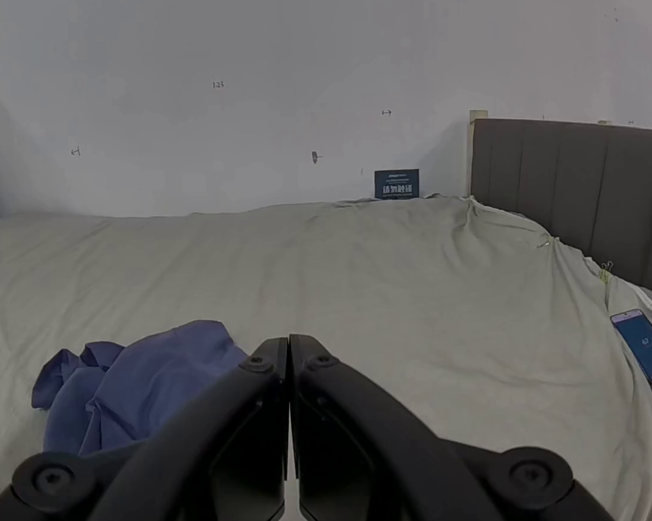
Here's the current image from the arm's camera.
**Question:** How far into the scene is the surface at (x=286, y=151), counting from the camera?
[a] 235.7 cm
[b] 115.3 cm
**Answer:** [b]

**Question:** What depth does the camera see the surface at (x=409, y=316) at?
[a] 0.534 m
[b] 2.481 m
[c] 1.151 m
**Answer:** [a]

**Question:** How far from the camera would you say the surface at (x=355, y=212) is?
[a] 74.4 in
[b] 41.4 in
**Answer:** [b]

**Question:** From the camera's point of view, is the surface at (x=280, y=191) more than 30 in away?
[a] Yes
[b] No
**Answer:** [a]

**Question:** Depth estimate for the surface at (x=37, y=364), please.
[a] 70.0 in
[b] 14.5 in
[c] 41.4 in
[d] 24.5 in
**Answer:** [b]

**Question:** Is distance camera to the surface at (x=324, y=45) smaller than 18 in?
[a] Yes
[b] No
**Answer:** [b]

